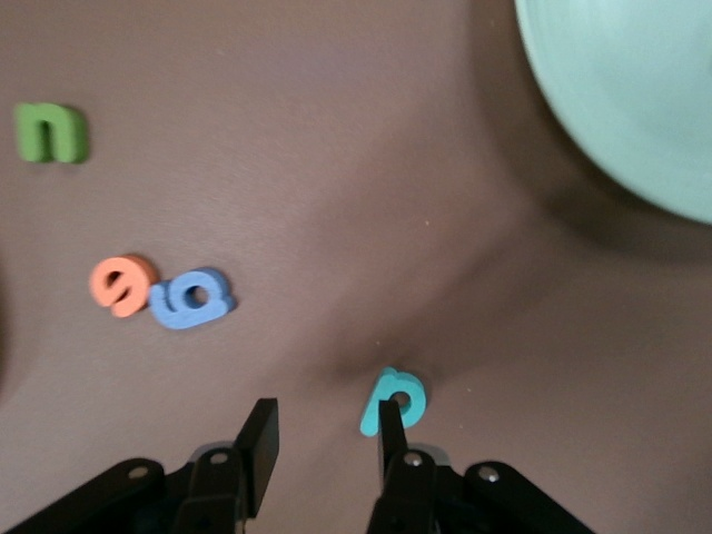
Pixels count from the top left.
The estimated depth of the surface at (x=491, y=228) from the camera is 18.9 centimeters.
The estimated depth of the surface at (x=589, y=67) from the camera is 17.0 centimeters.
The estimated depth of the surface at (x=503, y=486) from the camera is 10.3 centimeters.
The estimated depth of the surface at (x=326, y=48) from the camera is 18.2 centimeters.
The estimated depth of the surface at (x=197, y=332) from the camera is 20.1 centimeters.
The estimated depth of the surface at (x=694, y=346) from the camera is 19.3 centimeters.
